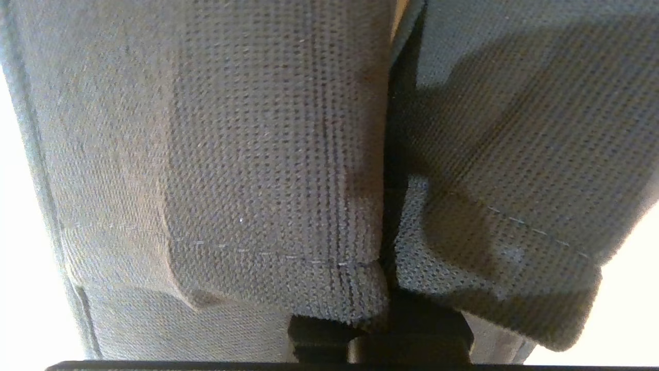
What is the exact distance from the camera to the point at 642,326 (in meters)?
0.226

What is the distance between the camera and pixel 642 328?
0.226m

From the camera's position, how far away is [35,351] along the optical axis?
29.3 centimetres
